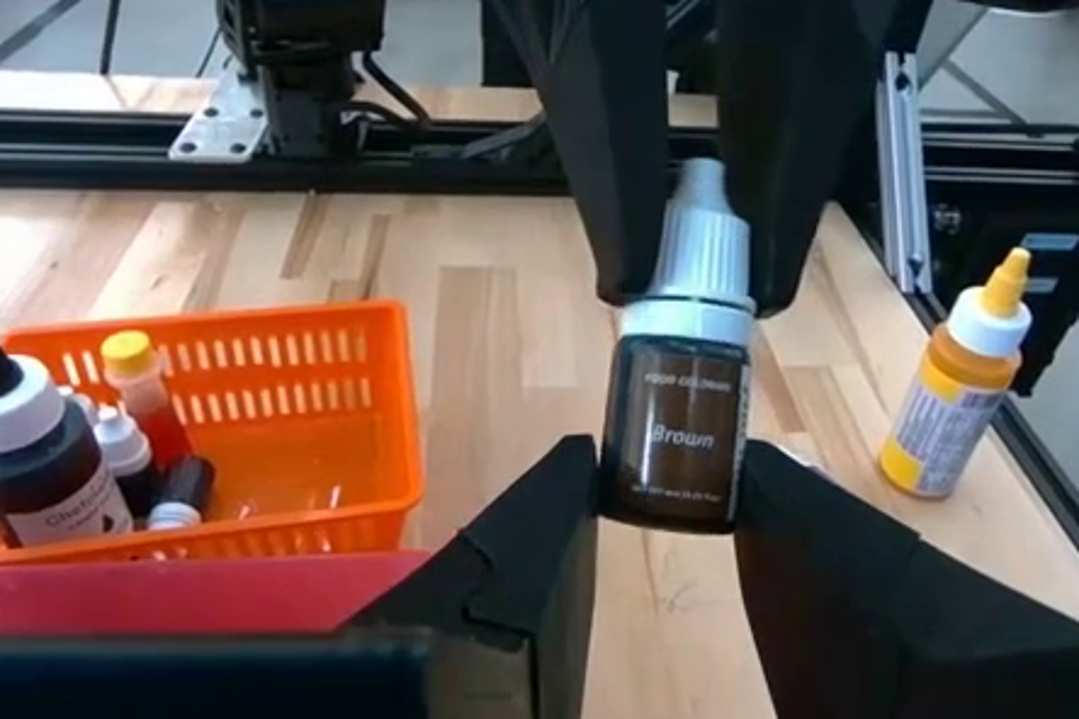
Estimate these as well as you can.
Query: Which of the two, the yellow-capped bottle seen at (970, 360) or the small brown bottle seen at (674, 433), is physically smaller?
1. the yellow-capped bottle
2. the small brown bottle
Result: 2
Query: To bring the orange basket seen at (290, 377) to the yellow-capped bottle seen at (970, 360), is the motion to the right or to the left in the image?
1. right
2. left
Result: 1
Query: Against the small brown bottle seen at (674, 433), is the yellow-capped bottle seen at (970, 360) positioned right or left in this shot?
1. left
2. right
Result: 2
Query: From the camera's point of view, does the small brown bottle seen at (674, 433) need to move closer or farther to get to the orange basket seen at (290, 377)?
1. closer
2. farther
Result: 2
